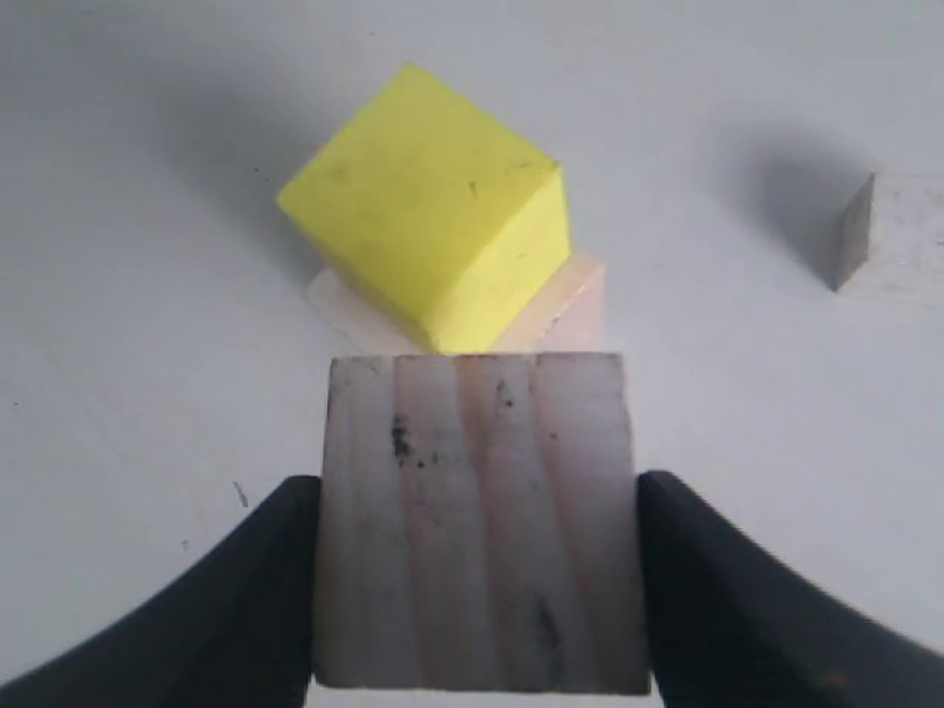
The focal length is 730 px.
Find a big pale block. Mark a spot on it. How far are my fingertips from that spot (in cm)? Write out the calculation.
Where the fingertips would meet: pixel (479, 530), depth ≈ 12.0 cm
Big pale block: pixel (431, 575), depth ≈ 8.5 cm
Ahead = object depth − fingertip depth = 8.5 − 12.0 = -3.5 cm
Right of the fingertips ≈ -0.6 cm
Down from the fingertips ≈ -0.5 cm
Distance = √(ahead² + right² + down²) = √((-3.5)² + (-0.6)² + (-0.5)²) = 3.6 cm
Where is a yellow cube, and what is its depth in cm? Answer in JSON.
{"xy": [431, 205], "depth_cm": 19.9}
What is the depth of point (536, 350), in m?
0.251
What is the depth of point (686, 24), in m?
0.371
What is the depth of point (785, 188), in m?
0.336
